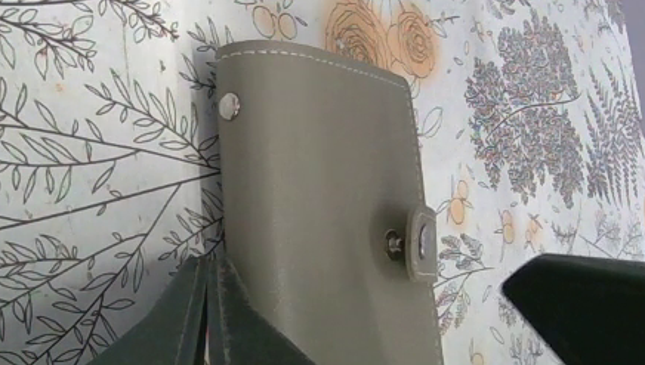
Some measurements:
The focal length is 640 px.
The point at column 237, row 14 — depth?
about 174 mm
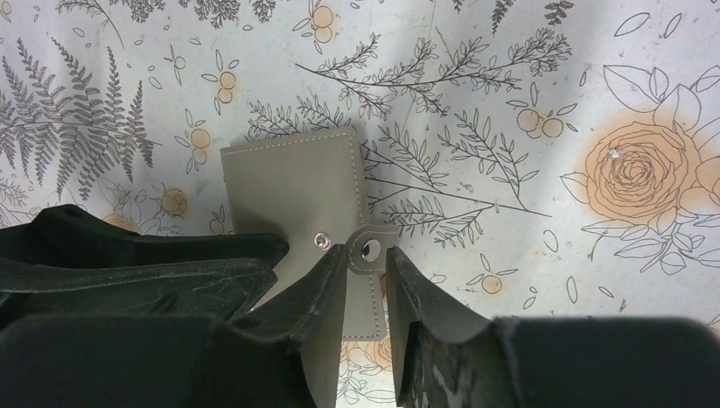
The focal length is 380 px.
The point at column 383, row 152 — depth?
about 182 mm
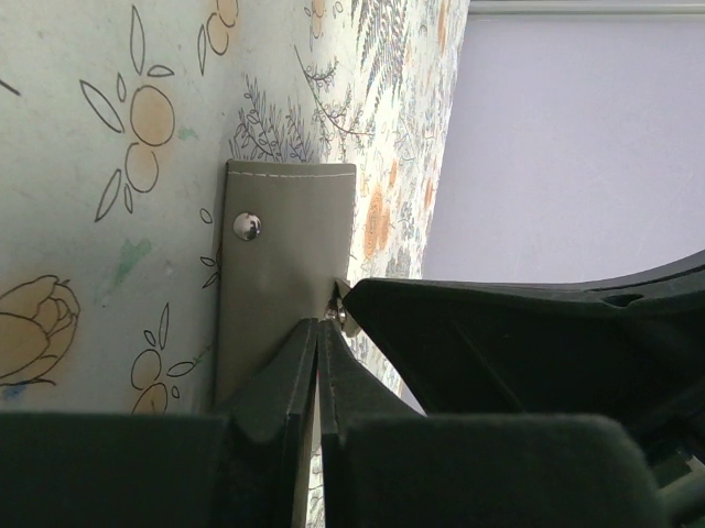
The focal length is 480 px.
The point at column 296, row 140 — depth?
about 155 mm
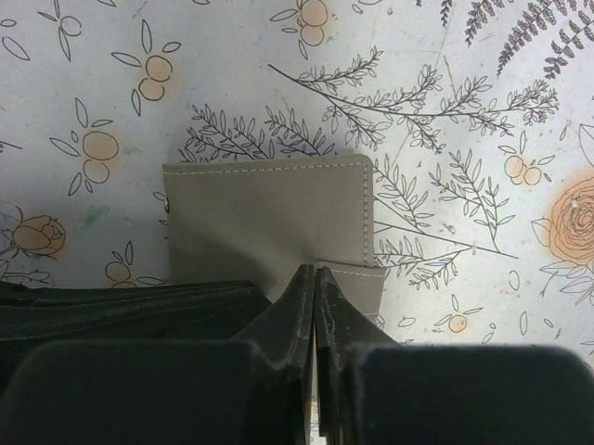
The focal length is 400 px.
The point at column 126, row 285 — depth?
about 170 mm
